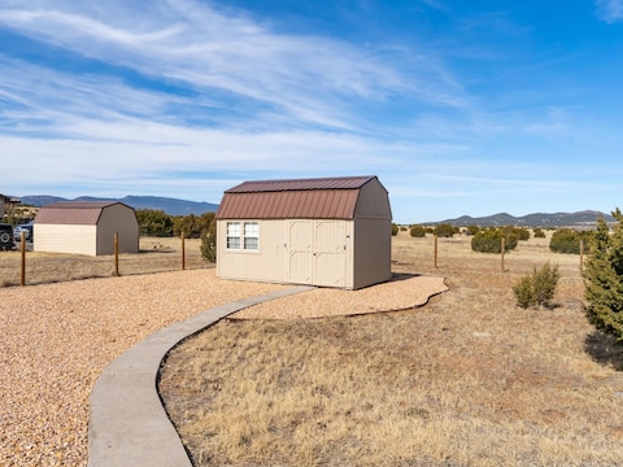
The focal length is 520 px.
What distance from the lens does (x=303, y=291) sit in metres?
14.8

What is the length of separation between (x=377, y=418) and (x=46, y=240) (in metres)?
27.2

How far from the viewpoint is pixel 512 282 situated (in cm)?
1788

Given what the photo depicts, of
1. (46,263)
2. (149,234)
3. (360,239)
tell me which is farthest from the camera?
(149,234)

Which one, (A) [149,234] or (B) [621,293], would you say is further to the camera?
(A) [149,234]

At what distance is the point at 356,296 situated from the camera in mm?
14040

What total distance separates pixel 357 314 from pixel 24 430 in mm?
7655

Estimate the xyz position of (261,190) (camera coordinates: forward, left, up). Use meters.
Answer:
(16.91, 1.62, 1.41)

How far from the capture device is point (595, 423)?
5.73 metres

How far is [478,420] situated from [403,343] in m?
3.68

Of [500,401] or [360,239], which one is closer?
[500,401]

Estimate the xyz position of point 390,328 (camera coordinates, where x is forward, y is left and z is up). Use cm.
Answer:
(1046, -158, -192)

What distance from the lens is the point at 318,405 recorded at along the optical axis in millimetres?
6097

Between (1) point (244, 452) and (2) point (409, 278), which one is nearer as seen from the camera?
(1) point (244, 452)

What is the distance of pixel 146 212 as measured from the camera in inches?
1902

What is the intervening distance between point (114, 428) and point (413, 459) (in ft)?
9.34

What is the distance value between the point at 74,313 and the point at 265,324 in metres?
4.19

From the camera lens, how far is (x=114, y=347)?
845cm

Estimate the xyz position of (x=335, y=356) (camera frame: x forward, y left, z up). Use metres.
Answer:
(8.40, -0.39, -1.98)

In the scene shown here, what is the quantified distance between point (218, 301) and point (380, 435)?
8.24 m

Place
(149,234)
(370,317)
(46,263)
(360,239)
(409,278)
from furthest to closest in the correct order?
(149,234), (46,263), (409,278), (360,239), (370,317)

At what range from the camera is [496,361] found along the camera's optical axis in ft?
27.5

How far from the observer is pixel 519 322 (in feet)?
37.3
